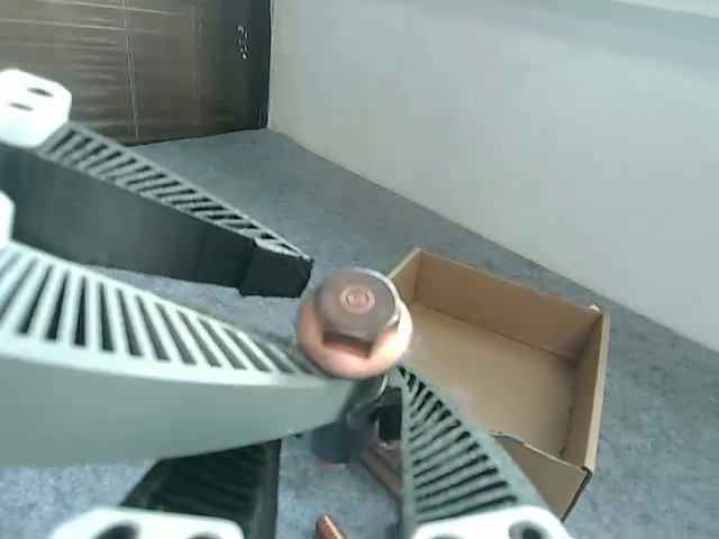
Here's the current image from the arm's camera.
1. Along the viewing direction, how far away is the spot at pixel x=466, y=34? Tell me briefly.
The depth of the spot at pixel x=466, y=34 is 521 millimetres.
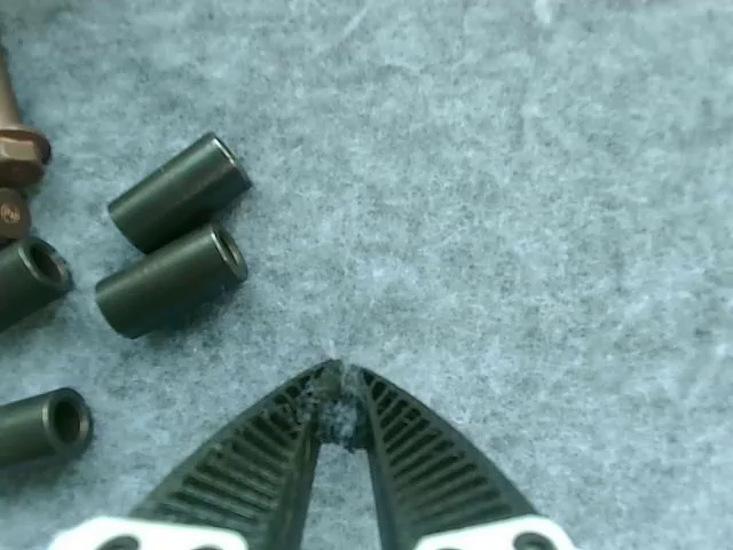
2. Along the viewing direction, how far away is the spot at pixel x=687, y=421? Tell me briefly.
The depth of the spot at pixel x=687, y=421 is 131 millimetres.
